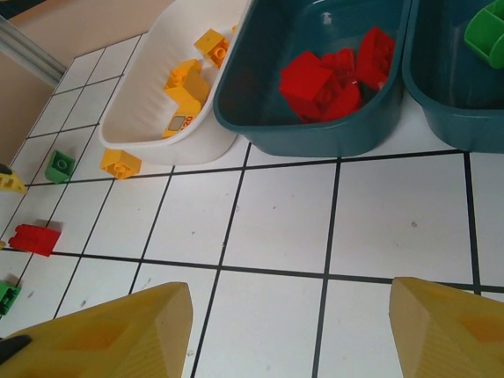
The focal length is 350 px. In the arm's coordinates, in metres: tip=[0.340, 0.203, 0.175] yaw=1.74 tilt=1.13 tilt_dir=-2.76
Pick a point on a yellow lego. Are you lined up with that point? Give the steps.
Yellow lego: pixel (118, 162)
Spot straight below the gripper: (402, 364)
Offset right in the picture ≈ -0.272 m
Offset up in the picture ≈ 0.220 m
Picture right, in the arm's axes = (cos(yaw), sin(yaw)) = (cos(1.74), sin(1.74)) = (-0.168, 0.986)
Picture up, in the arm's axes = (-sin(yaw), cos(yaw)) = (-0.986, -0.168)
Move = offset right × picture right + offset up × picture up = -0.272 × (-0.168, 0.986) + 0.220 × (-0.986, -0.168) = (-0.171, -0.305) m
Target = tip + move = (0.340, 0.203) + (-0.171, -0.305) = (0.169, -0.102) m
Distance to move = √((-0.171)² + (-0.305)²) = 0.350 m
Lined up (within 0.02 m)? 0.350 ≥ 0.02, so no
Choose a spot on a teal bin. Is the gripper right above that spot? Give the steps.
Teal bin: pixel (317, 3)
Spot straight below the gripper: (402, 364)
Offset right in the picture ≈ -0.014 m
Offset up in the picture ≈ 0.376 m
Picture right, in the arm's axes = (cos(yaw), sin(yaw)) = (cos(1.74), sin(1.74)) = (-0.168, 0.986)
Picture up, in the arm's axes = (-sin(yaw), cos(yaw)) = (-0.986, -0.168)
Move = offset right × picture right + offset up × picture up = -0.014 × (-0.168, 0.986) + 0.376 × (-0.986, -0.168) = (-0.368, -0.077) m
Target = tip + move = (0.340, 0.203) + (-0.368, -0.077) = (-0.028, 0.126) m
Distance to move = √((-0.368)² + (-0.077)²) = 0.376 m
Lined up (within 0.02 m)? 0.376 ≥ 0.02, so no
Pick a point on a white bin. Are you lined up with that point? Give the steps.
White bin: pixel (139, 113)
Spot straight below the gripper: (402, 364)
Offset right in the picture ≈ -0.252 m
Offset up in the picture ≈ 0.284 m
Picture right, in the arm's axes = (cos(yaw), sin(yaw)) = (cos(1.74), sin(1.74)) = (-0.168, 0.986)
Picture up, in the arm's axes = (-sin(yaw), cos(yaw)) = (-0.986, -0.168)
Move = offset right × picture right + offset up × picture up = -0.252 × (-0.168, 0.986) + 0.284 × (-0.986, -0.168) = (-0.238, -0.296) m
Target = tip + move = (0.340, 0.203) + (-0.238, -0.296) = (0.102, -0.093) m
Distance to move = √((-0.238)² + (-0.296)²) = 0.380 m
Lined up (within 0.02 m)? 0.380 ≥ 0.02, so no
